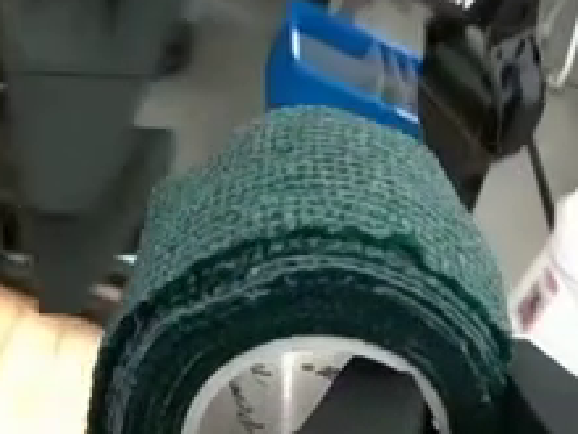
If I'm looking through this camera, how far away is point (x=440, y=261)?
About 3.5 in.
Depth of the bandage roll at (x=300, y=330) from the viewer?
About 3.5 in.
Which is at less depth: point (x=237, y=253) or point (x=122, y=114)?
Point (x=237, y=253).
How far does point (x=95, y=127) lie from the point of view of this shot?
About 7.8 in.
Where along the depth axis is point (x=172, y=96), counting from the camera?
About 105.0 in.
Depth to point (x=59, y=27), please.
About 8.2 in.
